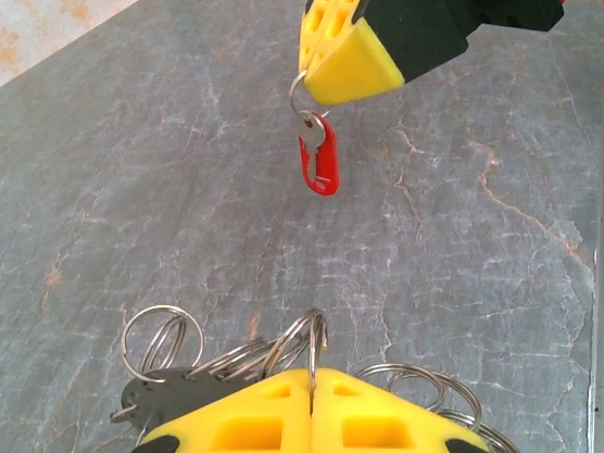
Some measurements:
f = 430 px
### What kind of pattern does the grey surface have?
Stone-like, with rusty brown and pale veins

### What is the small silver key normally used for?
Opening a lock

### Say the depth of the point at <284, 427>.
67 millimeters

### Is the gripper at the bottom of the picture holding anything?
Yes, its yellow fingers appear to be pinching a metal ring.

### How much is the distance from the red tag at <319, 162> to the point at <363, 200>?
135 millimeters

